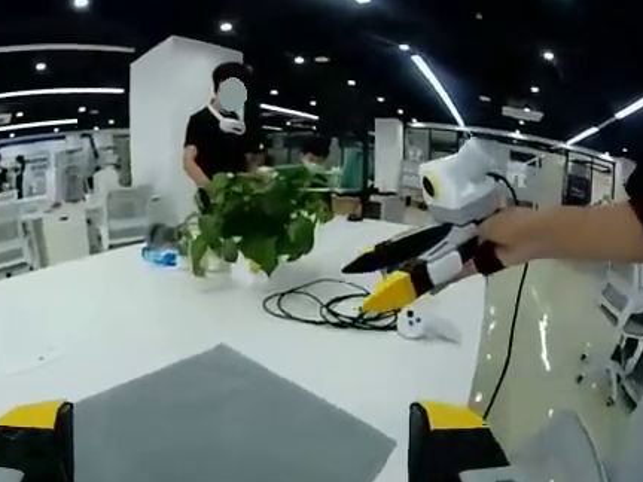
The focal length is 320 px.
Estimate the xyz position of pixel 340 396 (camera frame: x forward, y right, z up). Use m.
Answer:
(0.411, 0.034, -0.218)

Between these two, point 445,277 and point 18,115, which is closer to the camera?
point 445,277

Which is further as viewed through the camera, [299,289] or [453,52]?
[453,52]

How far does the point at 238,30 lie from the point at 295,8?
30.79 inches

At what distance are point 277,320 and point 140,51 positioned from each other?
4208 millimetres

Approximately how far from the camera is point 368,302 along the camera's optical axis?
0.261 meters

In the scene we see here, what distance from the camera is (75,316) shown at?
20.15 inches

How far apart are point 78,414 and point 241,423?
0.744 feet

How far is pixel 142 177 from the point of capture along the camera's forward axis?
324.0 cm

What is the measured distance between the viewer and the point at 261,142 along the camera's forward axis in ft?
5.710

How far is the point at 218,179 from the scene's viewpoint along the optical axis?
0.764 metres

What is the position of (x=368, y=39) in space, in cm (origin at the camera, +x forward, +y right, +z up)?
(352.3, 75.1, 263.1)

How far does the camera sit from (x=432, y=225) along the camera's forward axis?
345mm

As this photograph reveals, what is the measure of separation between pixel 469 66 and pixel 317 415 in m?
5.141

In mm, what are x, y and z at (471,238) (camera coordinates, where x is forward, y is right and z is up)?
(276, 143, 4)

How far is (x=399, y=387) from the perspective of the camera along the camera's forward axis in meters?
0.435

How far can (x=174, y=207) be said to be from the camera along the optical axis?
2963mm

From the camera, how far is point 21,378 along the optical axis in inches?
11.44

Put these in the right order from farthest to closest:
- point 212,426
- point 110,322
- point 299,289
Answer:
point 299,289 → point 110,322 → point 212,426

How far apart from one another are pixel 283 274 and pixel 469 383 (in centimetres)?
57.7

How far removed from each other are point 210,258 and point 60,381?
50.3cm

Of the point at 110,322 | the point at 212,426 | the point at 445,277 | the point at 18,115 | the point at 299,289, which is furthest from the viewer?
the point at 18,115

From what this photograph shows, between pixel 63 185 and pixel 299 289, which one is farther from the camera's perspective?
pixel 63 185
